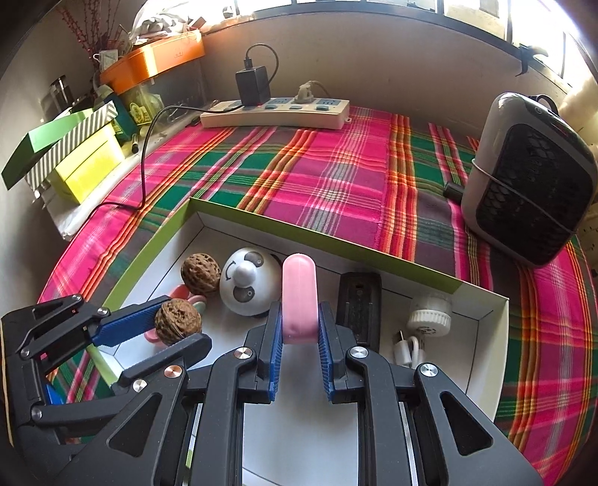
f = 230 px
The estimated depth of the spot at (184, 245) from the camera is 17.8 centimeters.
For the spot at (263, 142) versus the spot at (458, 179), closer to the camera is the spot at (458, 179).
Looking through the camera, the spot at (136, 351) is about 13.0 centimeters away.
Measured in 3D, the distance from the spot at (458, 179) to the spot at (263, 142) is 25.2 centimeters.
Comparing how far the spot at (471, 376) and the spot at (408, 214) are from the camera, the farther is the spot at (408, 214).
